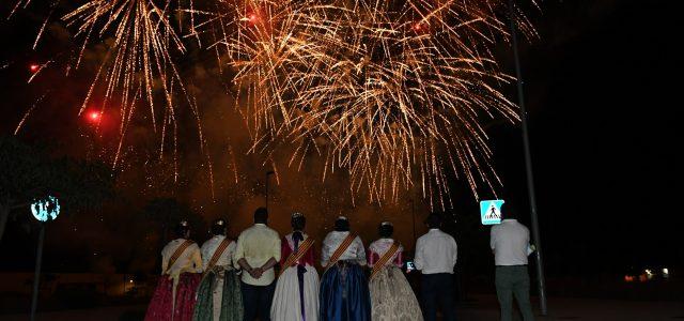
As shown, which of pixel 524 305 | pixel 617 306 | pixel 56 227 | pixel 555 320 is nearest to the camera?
pixel 524 305

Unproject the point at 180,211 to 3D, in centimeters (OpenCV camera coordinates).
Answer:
(-749, 235, 2909)

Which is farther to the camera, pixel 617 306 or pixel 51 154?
pixel 617 306

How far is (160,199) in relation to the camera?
2845 cm

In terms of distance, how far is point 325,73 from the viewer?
48.3 ft

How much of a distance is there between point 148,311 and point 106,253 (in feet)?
151

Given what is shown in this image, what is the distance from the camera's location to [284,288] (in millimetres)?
9047

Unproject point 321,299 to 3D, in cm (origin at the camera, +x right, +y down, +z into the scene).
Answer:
(-30, 202, 918)

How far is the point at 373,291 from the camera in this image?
9.31m

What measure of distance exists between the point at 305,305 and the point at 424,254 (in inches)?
76.3

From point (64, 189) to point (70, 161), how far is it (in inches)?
29.0

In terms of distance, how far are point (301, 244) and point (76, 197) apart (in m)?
7.80

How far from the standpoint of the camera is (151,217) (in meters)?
28.3

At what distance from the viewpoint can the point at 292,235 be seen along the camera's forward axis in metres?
9.07

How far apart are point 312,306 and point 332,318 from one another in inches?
13.3

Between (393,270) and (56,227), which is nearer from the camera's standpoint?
(393,270)

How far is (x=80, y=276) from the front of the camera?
157 feet

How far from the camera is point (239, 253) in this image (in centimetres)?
907

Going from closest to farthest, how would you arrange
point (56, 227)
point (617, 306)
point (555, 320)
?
point (555, 320) < point (617, 306) < point (56, 227)

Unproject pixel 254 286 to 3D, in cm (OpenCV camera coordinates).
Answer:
(-127, 183, 917)

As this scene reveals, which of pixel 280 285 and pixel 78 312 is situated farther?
pixel 78 312

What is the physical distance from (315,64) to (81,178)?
6082 mm

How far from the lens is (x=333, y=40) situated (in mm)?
13812
